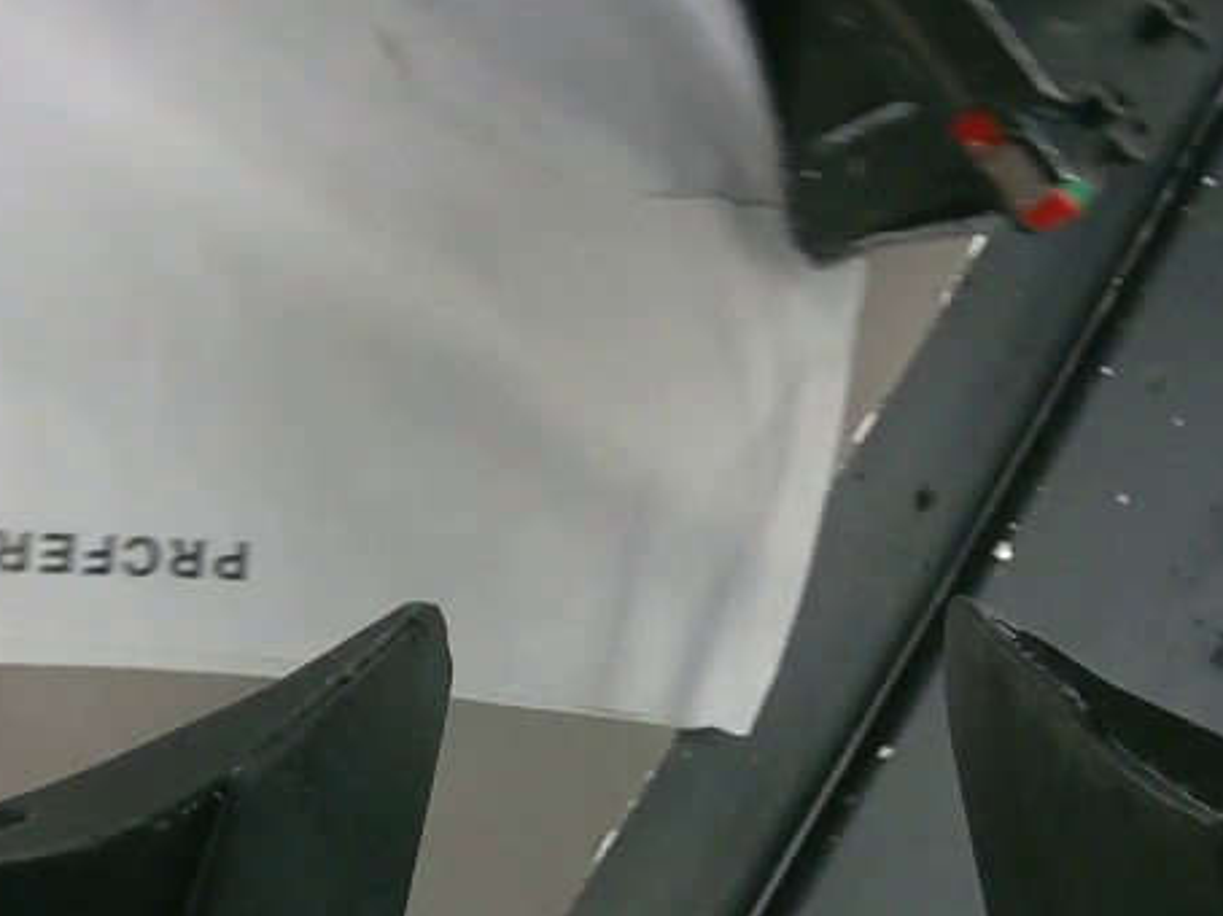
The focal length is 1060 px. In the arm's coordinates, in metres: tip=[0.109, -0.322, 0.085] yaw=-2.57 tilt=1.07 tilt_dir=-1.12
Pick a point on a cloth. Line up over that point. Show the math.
Cloth: pixel (303, 259)
Going straight down, the gripper lands at: (623, 647)
Gap right in the picture ≈ -0.068 m
Gap up in the picture ≈ 0.079 m
Picture right, in the arm's axes = (cos(yaw), sin(yaw)) = (cos(-2.57), sin(-2.57)) = (-0.841, -0.541)
Picture up, in the arm's axes = (-sin(yaw), cos(yaw)) = (0.541, -0.841)
Move = gap right · picture right + gap up · picture up = -0.068 · (-0.841, -0.541) + 0.079 · (0.541, -0.841) = (0.100, -0.030) m
Goal = tip + move = (0.109, -0.322) + (0.100, -0.030) = (0.209, -0.352) m
Distance to move = √(0.100² + (-0.030)²) = 0.104 m
Already lined up (within 0.02 m)? 0.104 ≥ 0.02, so no
